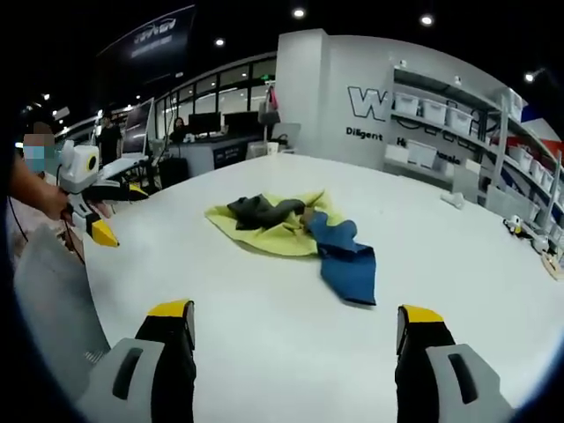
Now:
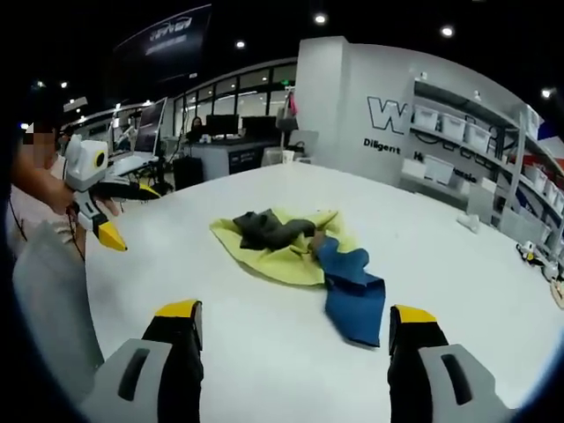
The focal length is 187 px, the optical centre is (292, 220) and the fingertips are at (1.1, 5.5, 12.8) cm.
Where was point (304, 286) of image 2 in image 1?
[298, 257]
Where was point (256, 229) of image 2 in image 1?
[250, 211]
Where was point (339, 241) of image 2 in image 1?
[328, 215]
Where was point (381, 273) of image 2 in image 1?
[369, 242]
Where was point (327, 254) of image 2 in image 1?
[318, 227]
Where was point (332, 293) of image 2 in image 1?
[326, 260]
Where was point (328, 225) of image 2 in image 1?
[316, 202]
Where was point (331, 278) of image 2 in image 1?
[324, 247]
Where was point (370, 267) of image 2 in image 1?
[359, 238]
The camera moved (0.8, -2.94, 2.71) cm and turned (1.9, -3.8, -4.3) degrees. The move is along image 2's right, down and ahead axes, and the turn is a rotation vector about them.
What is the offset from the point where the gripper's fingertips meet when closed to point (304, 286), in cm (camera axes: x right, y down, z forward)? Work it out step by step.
In image 1: (298, 257)
Lens distortion: too large to triangulate
Depth ≈ 28.3 cm
Right of the camera ≈ 1.9 cm
Down from the camera ≈ 10.6 cm
Offset = (right, down, depth) − fingertips = (1.9, 10.6, 28.3) − (1.1, 5.5, 12.8) = (0.8, 5.1, 15.5) cm
Between the fingers? no
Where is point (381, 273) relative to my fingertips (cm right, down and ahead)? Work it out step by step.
In image 1: (369, 242)
Lens distortion: too large to triangulate
Depth ≈ 31.5 cm
Right of the camera ≈ 16.8 cm
Down from the camera ≈ 10.1 cm
Offset = (right, down, depth) − fingertips = (16.8, 10.1, 31.5) − (1.1, 5.5, 12.8) = (15.7, 4.6, 18.7) cm
Between the fingers? no
